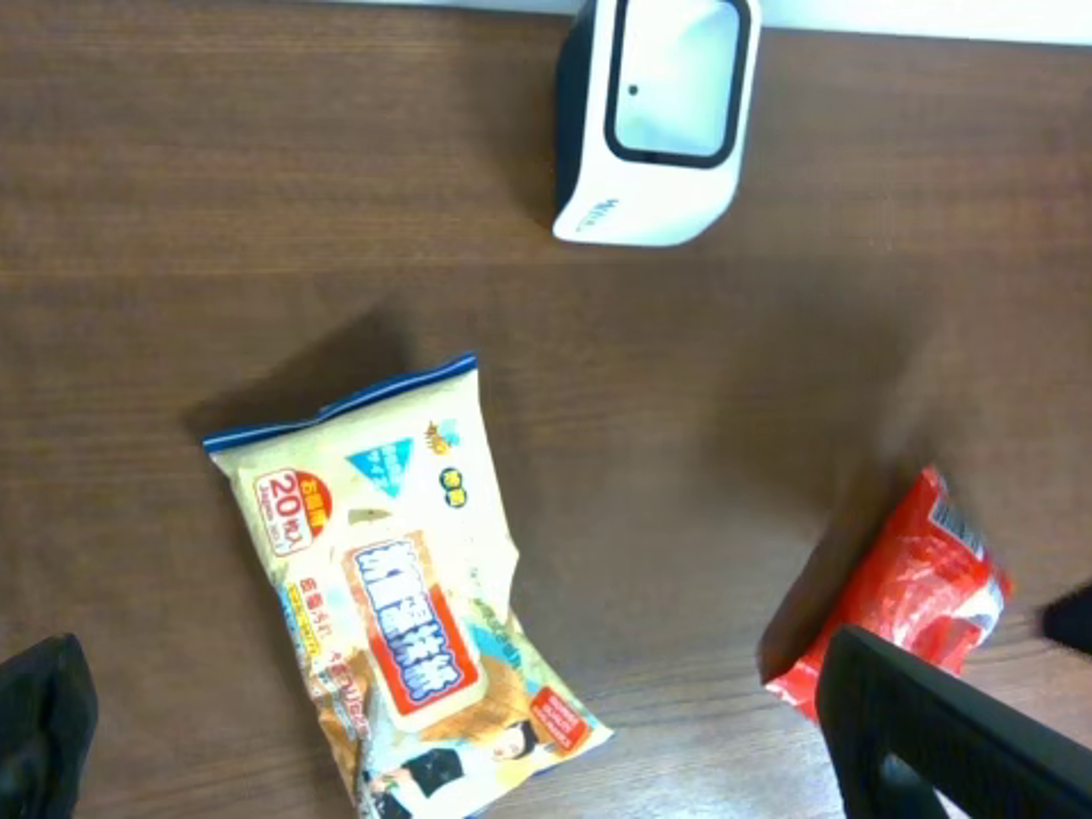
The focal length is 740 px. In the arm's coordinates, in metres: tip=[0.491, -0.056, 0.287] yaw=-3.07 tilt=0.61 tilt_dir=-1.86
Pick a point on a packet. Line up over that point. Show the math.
Packet: at (365, 487)
Where the gripper would land: (323, 542)
Gap right in the picture ≈ 0.019 m
Gap up in the picture ≈ 0.027 m
Picture right, in the arm's axes = (cos(yaw), sin(yaw)) = (cos(-3.07), sin(-3.07)) = (-0.997, -0.072)
Picture up, in the arm's axes = (-sin(yaw), cos(yaw)) = (0.072, -0.997)
Move = gap right * picture right + gap up * picture up = 0.019 * (-0.997, -0.072) + 0.027 * (0.072, -0.997) = (-0.017, -0.028) m
Goal = tip + move = (0.491, -0.056) + (-0.017, -0.028) = (0.474, -0.084) m
Distance to move = sqrt((-0.017)^2 + (-0.028)^2) = 0.033 m
Lined up before the move (within 0.02 m)? 0.033 >= 0.02, so no
